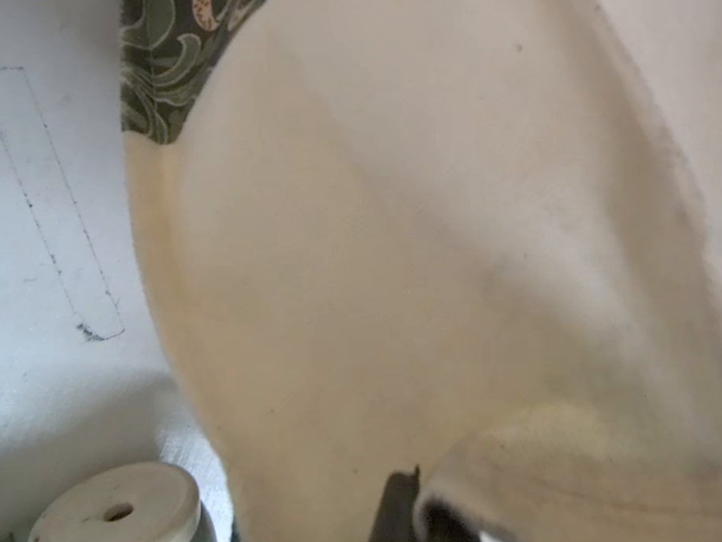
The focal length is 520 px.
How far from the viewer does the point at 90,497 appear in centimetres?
19.8

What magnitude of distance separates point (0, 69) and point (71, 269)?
2.44 inches

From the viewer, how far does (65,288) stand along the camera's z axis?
0.628 ft

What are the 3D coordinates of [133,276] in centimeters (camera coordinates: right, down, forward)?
(-8.0, 0.0, 20.3)

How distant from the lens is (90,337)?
20.0 cm

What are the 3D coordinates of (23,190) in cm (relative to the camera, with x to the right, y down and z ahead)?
(-10.4, -2.5, 17.8)

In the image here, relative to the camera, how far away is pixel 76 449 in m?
0.206

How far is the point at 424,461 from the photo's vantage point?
0.351ft

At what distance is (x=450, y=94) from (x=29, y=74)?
0.460 feet

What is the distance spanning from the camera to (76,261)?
191 millimetres

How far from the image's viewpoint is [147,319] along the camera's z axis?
0.686 ft

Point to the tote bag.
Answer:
(489,225)

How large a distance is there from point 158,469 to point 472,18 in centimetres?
18.4

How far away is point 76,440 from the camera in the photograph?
206 millimetres

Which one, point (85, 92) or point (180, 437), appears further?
point (180, 437)

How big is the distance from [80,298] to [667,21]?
193mm
